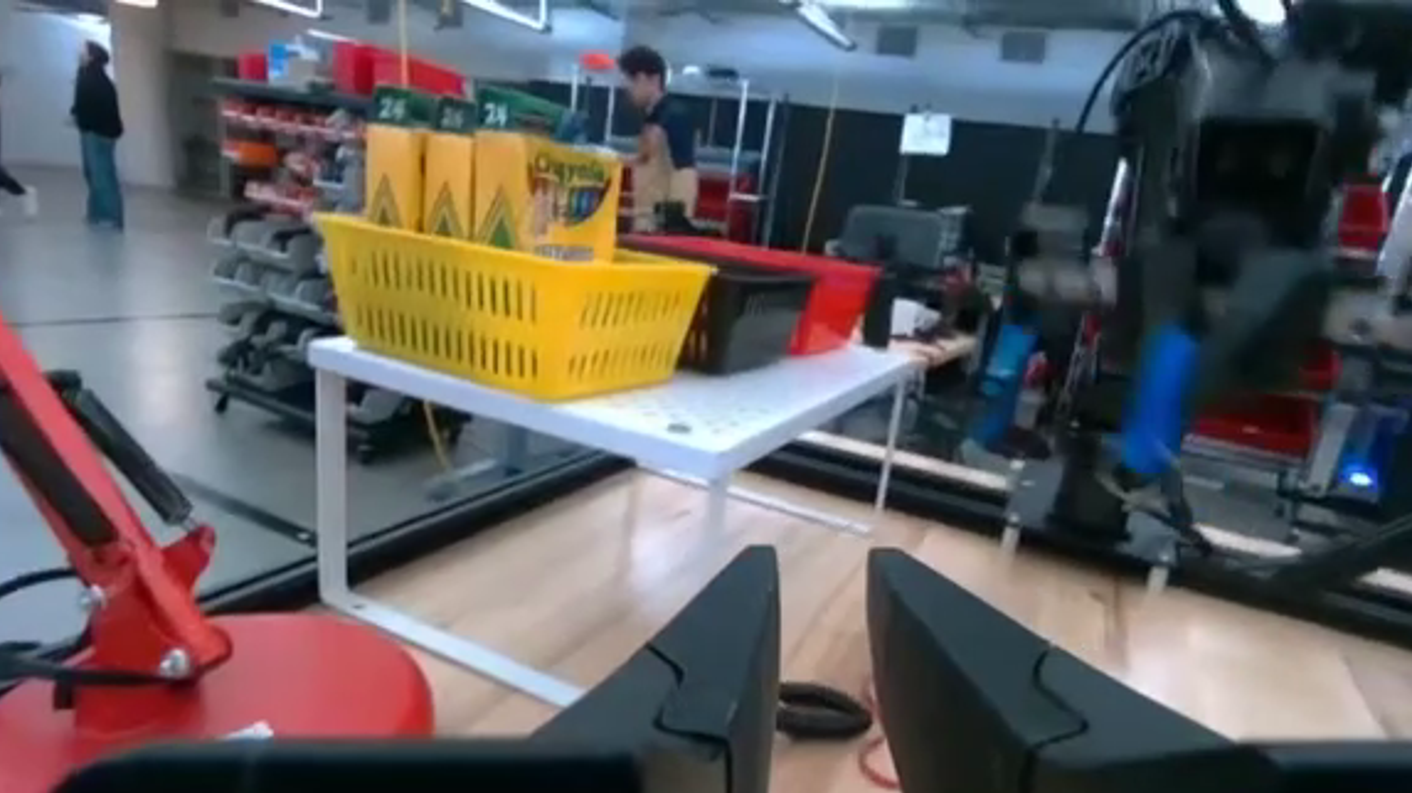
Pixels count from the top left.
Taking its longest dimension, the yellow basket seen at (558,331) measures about 6 inches.
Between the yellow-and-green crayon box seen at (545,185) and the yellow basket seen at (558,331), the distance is 3 inches.
